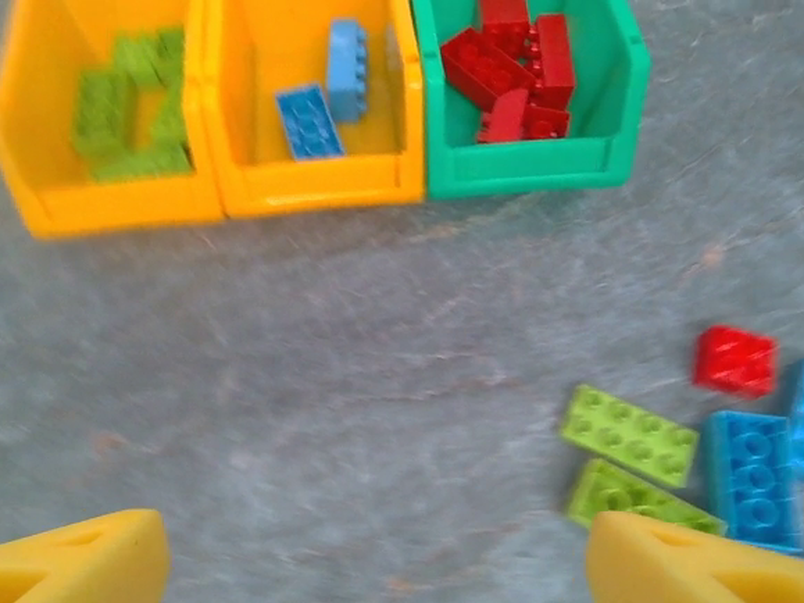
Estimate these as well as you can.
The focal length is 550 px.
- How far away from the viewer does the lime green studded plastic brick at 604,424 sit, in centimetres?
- 29.1 cm.
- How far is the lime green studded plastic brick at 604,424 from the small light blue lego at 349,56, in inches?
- 11.0 in.
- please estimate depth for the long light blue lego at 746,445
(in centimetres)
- 27.4 cm.
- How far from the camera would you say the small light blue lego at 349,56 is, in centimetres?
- 36.0 cm.
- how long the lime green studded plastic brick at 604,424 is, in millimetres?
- 66 mm.
